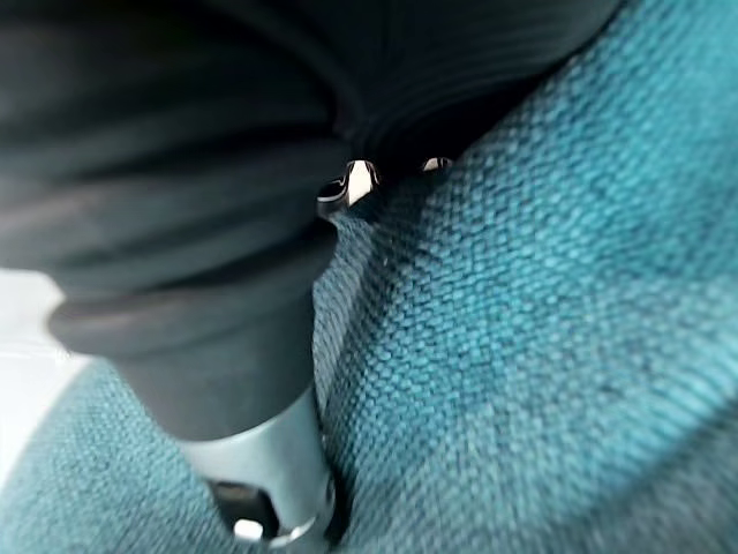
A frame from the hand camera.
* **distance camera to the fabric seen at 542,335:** 6cm
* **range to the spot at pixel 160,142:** 5cm
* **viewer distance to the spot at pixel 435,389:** 7cm
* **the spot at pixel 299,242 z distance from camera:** 5cm
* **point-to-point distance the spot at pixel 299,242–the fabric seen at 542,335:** 5cm
